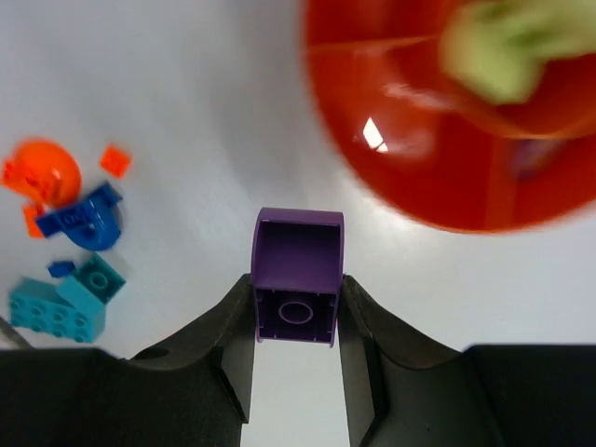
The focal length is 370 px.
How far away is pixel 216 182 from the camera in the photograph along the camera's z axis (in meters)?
0.243

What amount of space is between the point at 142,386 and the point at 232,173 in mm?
205

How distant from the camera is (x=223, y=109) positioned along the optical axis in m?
0.224

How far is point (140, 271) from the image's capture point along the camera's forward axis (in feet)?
0.899

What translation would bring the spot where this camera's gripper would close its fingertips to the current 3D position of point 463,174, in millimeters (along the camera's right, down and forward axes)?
(68, -43, 0)

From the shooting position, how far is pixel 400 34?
12.8 cm

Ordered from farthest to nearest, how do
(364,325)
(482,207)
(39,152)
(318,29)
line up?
(39,152)
(482,207)
(318,29)
(364,325)

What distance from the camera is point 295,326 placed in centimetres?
15.0

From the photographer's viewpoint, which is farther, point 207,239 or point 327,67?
point 207,239

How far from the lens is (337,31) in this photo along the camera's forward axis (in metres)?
0.125

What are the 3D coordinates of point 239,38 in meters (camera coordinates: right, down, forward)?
(-0.037, -0.108, 0.207)

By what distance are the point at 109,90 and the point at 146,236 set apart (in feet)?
0.323

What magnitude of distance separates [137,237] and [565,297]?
0.316m

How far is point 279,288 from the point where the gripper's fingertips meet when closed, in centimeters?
2.0

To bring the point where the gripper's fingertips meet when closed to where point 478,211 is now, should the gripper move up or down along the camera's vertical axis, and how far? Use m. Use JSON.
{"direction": "up", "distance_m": 0.028}

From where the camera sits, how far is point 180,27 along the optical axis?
0.206 m

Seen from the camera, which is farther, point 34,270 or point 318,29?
point 34,270

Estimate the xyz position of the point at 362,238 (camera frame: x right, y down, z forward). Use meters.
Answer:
(0.040, 0.008, 0.255)

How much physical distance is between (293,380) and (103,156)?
0.227 meters

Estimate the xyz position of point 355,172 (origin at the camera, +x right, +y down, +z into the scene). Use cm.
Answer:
(1.9, -2.1, 14.1)

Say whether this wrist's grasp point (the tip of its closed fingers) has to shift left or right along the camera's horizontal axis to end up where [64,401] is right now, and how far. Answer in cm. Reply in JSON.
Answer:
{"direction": "left", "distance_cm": 1.8}

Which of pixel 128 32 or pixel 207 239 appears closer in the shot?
pixel 128 32

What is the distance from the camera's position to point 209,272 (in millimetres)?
272

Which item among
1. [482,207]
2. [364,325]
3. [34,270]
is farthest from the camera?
[34,270]

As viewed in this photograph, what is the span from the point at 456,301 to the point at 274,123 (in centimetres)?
18.4

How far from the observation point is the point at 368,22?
0.422 feet

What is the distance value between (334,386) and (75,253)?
0.761 ft
